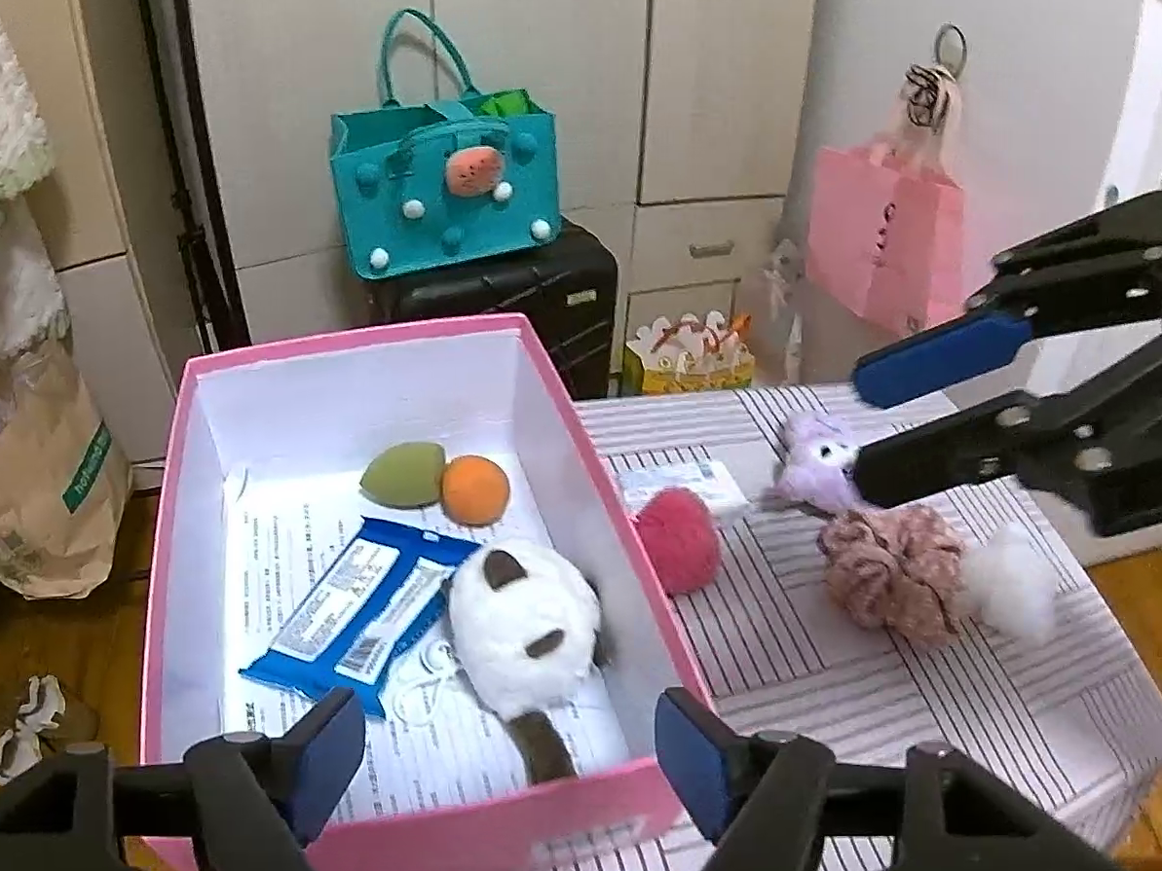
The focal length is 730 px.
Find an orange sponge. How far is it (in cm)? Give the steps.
Location: (477, 489)
Edges: (475, 455), (475, 527)
Size in pixels = 527 - 455 = 72 px
Real size ≈ 4.2 cm
Distance from the camera = focal length * real size / size in pixels = 730 * 4.2 / 72 = 42.6 cm
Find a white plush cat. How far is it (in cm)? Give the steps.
Location: (517, 629)
Edges: (455, 651), (590, 670)
Size in pixels = sqrt((590 - 455)^2 + (670 - 651)^2) = 136 px
Real size ≈ 6.2 cm
Distance from the camera = focal length * real size / size in pixels = 730 * 6.2 / 136 = 33.3 cm
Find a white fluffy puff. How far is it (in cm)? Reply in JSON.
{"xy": [1016, 578], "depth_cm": 35.8}
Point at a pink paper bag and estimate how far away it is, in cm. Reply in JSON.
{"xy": [883, 234], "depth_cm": 93.0}
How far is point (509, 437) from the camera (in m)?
0.466
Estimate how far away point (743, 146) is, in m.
1.114
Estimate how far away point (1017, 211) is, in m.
0.721
